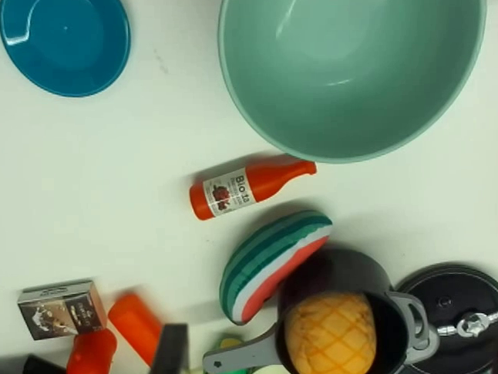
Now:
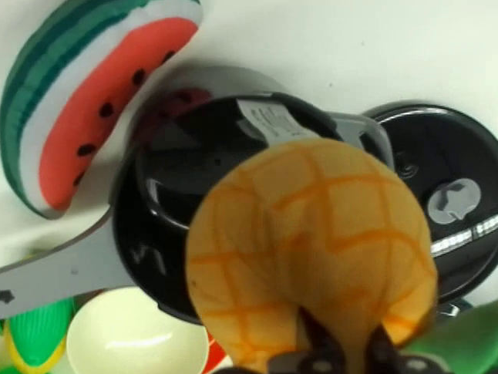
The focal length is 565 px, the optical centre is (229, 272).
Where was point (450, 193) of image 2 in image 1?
[470, 321]
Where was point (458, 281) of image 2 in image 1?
[472, 369]
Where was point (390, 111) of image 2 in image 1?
[436, 270]
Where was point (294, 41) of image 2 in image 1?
[382, 233]
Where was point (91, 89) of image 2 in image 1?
[275, 276]
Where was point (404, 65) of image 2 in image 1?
[447, 244]
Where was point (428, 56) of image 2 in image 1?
[462, 239]
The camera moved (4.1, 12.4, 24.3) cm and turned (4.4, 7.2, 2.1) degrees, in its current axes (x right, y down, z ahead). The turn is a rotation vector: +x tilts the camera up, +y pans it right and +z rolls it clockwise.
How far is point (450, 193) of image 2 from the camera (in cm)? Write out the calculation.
Same point in image 1: (470, 321)
Lens distortion: small
Corrected for the turn = (470, 321) rotated by (-4.4, -7.2, -2.1) degrees = (394, 355)
Shift in y = 355 - 193 = 162 px
Pixels from centre = 355 - 272 = 83 px
Depth = (focal length * move down - pixels from centre * move ahead) / shift = (565 * 12.4 - 83 * 24.3) / 162 = (7006 - 2016.9) / 162 = 4989.1 / 162 = 30.8 cm
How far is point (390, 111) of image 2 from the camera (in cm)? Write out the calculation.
Same point in image 1: (436, 270)
Lens distortion: small
Corrected for the turn = (436, 270) rotated by (-4.4, -7.2, -2.1) degrees = (360, 307)
Shift in y = 307 - 111 = 196 px
Pixels from centre = 307 - 272 = 35 px
Depth = (focal length * move down - pixels from centre * move ahead) / shift = (565 * 12.4 - 35 * 24.3) / 196 = (7006 - 850.5) / 196 = 6155.5 / 196 = 31.4 cm
